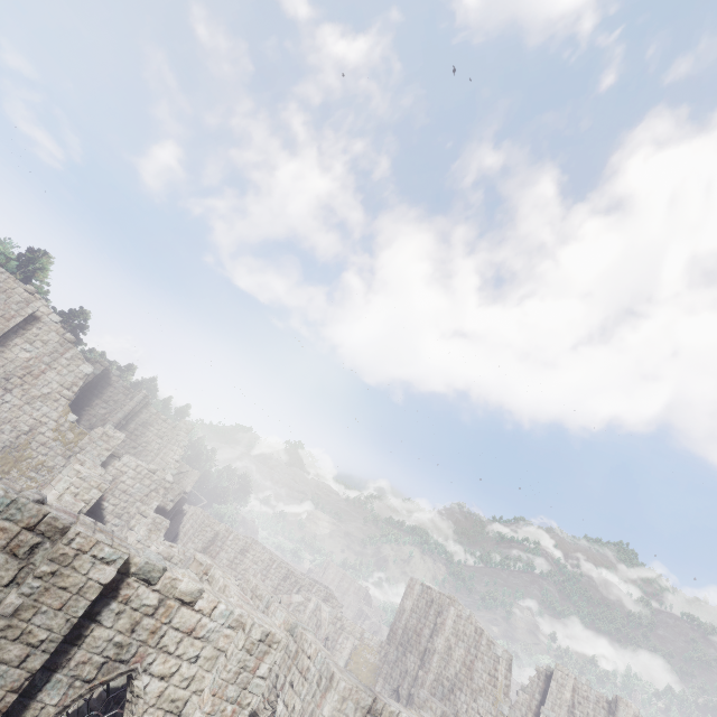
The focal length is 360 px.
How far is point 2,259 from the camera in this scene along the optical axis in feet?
163

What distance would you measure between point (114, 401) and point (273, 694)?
28964mm

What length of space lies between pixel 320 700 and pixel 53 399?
2356 cm

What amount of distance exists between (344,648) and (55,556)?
102 feet

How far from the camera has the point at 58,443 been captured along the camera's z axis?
75.5 feet

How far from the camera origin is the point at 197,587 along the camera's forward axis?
357 inches

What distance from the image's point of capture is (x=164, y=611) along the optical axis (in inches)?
339

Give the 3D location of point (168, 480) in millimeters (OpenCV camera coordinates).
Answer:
(-13913, 8906, 26266)

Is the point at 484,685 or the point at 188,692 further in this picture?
the point at 484,685

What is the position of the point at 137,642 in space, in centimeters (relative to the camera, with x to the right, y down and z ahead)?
(-508, 652, 823)

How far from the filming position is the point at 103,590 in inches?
315

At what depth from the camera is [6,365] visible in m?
22.0

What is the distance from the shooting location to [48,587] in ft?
23.7

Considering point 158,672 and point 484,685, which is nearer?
point 158,672

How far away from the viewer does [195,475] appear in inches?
1748

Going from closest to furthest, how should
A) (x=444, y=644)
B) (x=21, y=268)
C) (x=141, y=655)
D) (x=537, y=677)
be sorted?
1. (x=141, y=655)
2. (x=444, y=644)
3. (x=537, y=677)
4. (x=21, y=268)

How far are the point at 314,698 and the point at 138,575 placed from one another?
7038mm

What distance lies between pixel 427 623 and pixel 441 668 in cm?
362

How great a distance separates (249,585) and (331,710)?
10149 mm

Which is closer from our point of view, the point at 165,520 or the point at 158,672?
the point at 158,672

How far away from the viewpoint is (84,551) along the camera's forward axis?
25.0 ft

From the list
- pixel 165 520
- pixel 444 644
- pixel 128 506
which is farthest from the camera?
pixel 444 644

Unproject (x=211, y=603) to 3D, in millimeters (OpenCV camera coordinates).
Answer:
(-3788, 6295, 9219)
